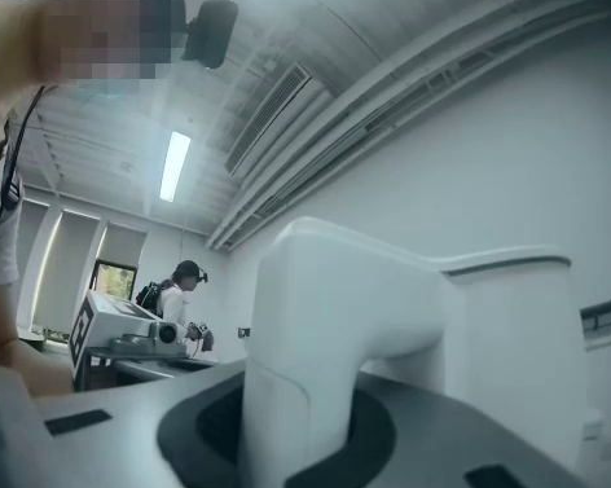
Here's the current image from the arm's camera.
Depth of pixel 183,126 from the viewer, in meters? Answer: 1.609m
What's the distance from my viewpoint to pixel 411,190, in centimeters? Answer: 126.3cm
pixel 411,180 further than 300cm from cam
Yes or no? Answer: no
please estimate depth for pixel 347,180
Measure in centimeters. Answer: 177.2cm
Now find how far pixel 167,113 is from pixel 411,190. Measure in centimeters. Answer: 221.9cm
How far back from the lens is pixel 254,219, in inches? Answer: 114.0in
